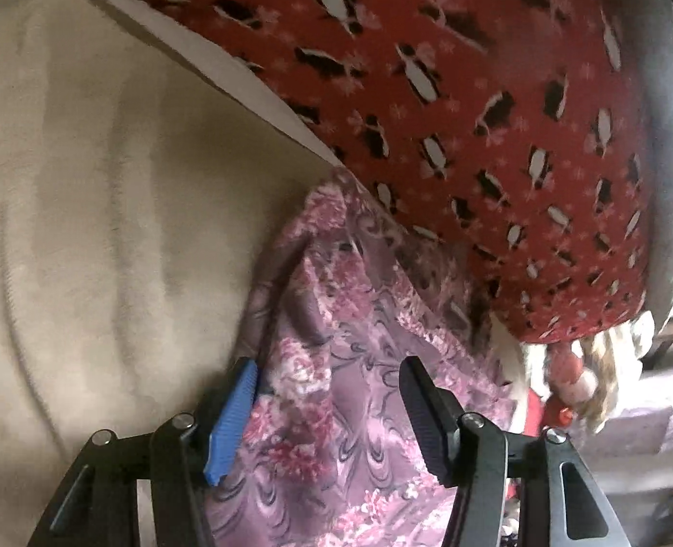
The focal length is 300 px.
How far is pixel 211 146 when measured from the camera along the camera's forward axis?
0.424 ft

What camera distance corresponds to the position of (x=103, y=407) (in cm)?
7.6

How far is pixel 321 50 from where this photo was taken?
0.576ft

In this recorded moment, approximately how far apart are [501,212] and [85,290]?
0.351 meters

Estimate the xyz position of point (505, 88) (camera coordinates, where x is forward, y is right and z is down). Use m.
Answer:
(0.163, 0.126, -0.140)

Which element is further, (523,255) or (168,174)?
(523,255)

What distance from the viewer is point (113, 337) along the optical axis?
8.3 centimetres

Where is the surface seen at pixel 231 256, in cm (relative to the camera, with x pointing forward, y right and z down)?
(12.8, -4.8, -0.8)

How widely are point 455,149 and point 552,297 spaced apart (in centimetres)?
34.8

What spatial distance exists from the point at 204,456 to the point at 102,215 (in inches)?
3.63

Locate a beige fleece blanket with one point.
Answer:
[78,235]

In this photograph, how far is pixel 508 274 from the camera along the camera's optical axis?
0.388 meters

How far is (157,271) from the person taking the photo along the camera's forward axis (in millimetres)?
98

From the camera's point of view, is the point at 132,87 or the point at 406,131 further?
the point at 406,131

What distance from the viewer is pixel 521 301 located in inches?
17.45

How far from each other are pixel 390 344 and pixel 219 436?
0.391 feet

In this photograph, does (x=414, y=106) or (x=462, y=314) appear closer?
(x=414, y=106)

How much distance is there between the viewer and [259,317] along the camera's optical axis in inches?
5.10
